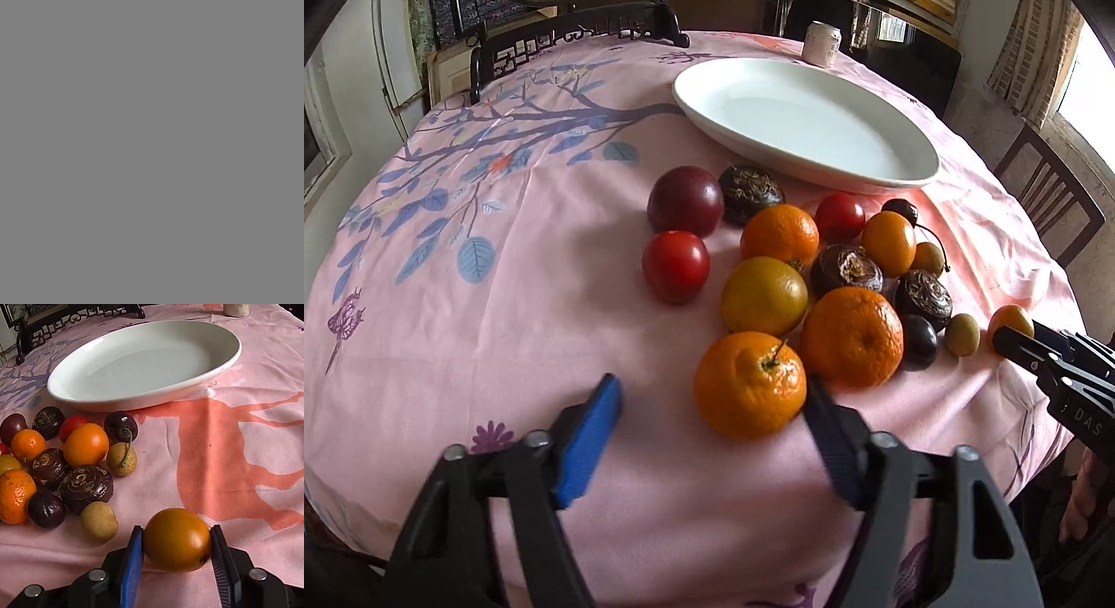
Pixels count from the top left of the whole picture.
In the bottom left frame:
| the longan near (100, 520)/the small orange fruit near (176, 545) closer to camera | the small orange fruit |
| true width of the small orange fruit near (176, 545) | 3 cm |
